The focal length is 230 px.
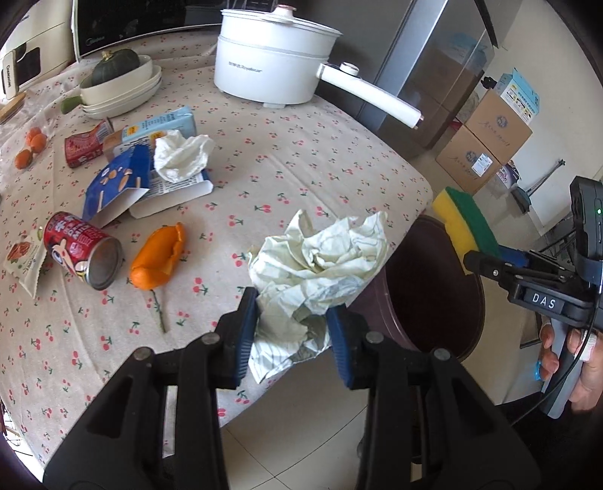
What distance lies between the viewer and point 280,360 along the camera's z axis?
4.12 inches

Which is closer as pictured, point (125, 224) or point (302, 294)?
point (302, 294)

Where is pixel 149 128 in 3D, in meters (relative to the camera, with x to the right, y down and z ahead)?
(-0.164, -0.125, 0.208)

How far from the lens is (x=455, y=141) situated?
38.17 inches

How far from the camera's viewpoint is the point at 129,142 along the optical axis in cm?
20.3

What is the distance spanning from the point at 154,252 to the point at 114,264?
0.048 m

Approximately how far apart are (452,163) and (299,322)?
1402 mm

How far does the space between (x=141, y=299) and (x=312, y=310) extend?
0.533 feet

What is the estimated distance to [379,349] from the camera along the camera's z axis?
0.071 metres

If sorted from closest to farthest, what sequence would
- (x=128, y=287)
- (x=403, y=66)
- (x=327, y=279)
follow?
(x=327, y=279) < (x=128, y=287) < (x=403, y=66)

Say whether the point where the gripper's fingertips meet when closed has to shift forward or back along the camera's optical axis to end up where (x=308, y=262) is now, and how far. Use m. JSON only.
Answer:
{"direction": "back", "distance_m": 0.019}

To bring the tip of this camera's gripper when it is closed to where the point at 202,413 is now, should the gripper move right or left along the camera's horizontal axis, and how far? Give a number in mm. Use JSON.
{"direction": "left", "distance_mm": 23}

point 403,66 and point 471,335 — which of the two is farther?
point 403,66

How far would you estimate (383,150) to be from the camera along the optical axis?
395 mm

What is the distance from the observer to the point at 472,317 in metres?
0.309

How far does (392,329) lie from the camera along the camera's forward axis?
24.9cm

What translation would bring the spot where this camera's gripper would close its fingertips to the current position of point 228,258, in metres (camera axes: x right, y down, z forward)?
(-0.058, -0.015, 0.079)

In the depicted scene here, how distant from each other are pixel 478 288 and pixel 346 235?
402 millimetres

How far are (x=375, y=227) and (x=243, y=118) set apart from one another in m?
0.322

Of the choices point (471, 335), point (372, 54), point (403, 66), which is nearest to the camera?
point (471, 335)

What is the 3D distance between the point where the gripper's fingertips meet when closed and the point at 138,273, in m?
0.121

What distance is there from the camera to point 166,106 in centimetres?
31.6

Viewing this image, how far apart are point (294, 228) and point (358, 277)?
0.145ft

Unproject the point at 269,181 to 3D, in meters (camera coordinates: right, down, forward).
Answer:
(-0.027, -0.068, 0.273)

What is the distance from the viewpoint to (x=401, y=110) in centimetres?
33.8

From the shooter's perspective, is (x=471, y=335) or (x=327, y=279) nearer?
(x=327, y=279)

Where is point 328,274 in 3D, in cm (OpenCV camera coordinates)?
(1.7, 1.7, 10.2)
